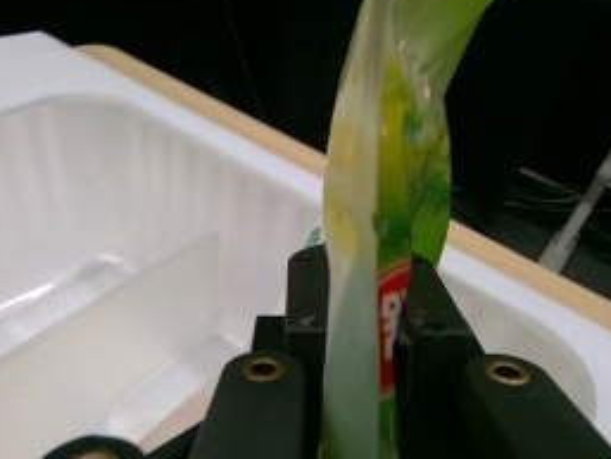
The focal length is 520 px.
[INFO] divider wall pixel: [39, 346]
